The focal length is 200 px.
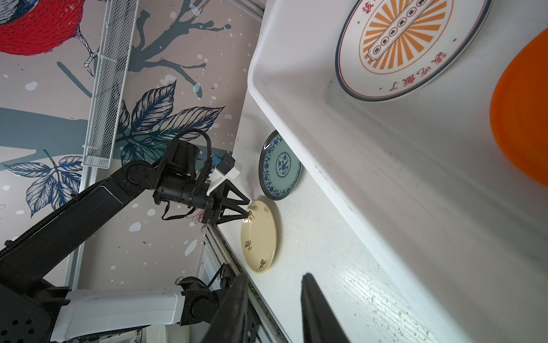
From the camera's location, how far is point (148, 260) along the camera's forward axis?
70.9 cm

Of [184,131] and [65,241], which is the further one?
[184,131]

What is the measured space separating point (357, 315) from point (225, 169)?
1.071 ft

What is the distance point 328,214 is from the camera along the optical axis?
13.71 inches

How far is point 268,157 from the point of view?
1.646 feet

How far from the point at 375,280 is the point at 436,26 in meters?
0.299

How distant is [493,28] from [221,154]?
68.9 cm

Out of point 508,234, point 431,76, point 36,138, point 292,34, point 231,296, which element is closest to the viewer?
point 231,296

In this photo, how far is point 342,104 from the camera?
345 mm

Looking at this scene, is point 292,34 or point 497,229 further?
point 292,34

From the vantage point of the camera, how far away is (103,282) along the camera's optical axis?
65.2cm

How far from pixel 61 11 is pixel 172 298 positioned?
0.648 metres

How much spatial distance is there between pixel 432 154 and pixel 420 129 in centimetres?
3.3

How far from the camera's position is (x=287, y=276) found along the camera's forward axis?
16.15 inches

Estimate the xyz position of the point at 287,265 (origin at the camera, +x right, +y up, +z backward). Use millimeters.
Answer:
(27, -175, -414)

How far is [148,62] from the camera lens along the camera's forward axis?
0.566 metres

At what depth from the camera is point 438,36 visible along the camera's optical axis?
0.754 ft

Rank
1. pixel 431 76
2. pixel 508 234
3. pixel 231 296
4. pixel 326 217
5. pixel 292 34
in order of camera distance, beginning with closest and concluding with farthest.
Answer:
pixel 231 296 → pixel 508 234 → pixel 431 76 → pixel 292 34 → pixel 326 217

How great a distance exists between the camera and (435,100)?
0.239 meters

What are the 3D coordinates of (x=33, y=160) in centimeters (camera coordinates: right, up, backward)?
(-59.1, 2.5, -50.4)

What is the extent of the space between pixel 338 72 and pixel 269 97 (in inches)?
4.82

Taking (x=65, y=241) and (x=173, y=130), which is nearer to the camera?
(x=65, y=241)

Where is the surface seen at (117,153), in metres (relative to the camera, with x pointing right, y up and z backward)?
(-0.448, 0.050, -0.585)
